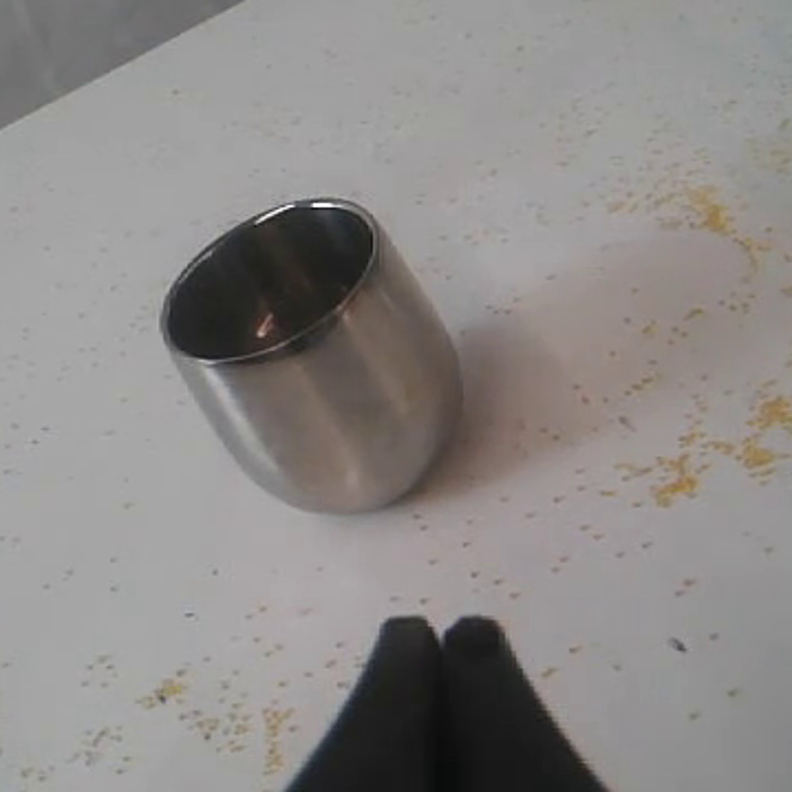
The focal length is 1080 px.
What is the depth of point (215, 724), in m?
0.296
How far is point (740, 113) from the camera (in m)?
0.404
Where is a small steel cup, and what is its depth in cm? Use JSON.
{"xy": [307, 340], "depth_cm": 27.7}
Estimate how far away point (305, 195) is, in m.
0.479
